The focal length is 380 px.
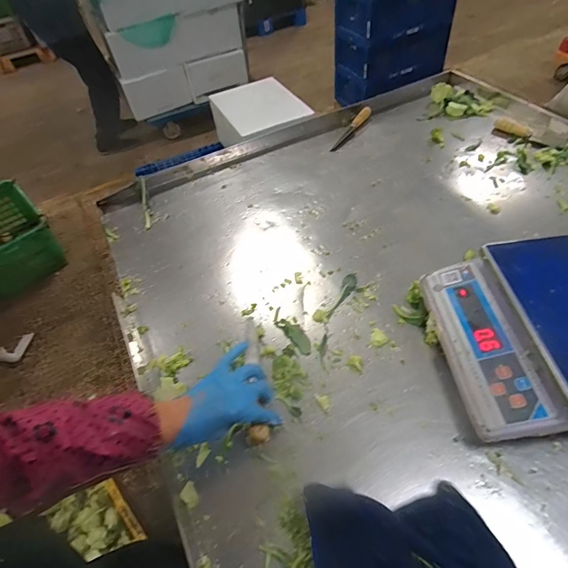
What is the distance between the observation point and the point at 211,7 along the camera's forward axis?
2.04 meters

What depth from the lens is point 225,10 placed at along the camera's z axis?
82.52 inches

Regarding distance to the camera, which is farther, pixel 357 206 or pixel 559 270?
pixel 357 206

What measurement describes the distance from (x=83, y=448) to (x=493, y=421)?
496mm

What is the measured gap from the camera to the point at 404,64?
226.6 centimetres

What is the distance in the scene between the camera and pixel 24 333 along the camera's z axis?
5.746 feet

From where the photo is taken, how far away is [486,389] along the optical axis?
51.8 cm

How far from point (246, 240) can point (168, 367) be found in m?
0.33

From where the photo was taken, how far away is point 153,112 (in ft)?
8.46

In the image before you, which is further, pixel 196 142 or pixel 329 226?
pixel 196 142

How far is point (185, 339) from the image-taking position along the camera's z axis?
68.6cm

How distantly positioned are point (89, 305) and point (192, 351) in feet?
4.60

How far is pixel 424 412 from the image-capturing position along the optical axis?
0.56 meters

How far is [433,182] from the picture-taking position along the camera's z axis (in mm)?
904

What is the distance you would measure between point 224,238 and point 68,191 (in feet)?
6.48

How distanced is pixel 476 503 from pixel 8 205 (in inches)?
91.39

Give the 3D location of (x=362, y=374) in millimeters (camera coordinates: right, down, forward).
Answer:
(125, 146, 604)

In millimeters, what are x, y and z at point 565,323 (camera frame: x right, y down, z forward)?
(382, 54, 510)

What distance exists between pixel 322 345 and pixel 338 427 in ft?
0.45

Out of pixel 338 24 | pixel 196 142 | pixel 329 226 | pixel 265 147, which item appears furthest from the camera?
pixel 196 142

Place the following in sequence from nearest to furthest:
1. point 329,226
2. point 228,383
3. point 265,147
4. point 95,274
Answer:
point 228,383
point 329,226
point 265,147
point 95,274

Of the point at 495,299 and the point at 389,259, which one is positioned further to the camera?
the point at 389,259

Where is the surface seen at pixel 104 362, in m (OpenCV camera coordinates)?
(-0.789, 0.345, 1.653)
